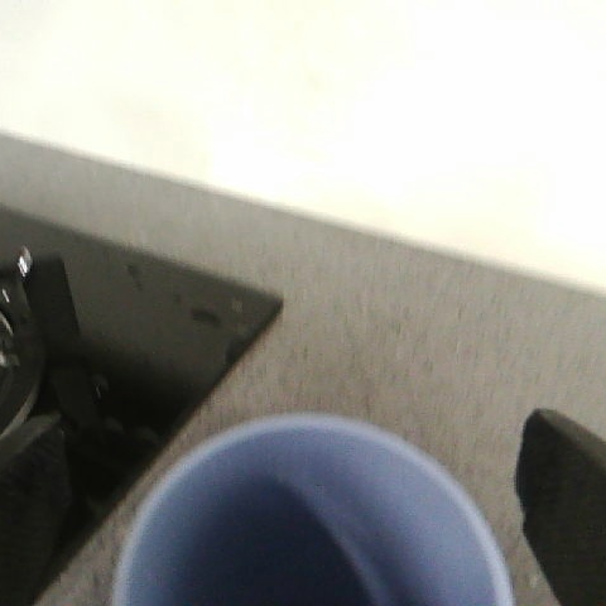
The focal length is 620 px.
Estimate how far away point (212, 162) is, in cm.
47.0
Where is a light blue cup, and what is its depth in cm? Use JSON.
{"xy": [298, 510], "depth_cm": 17.6}
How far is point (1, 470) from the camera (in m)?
0.090
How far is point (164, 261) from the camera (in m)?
0.398
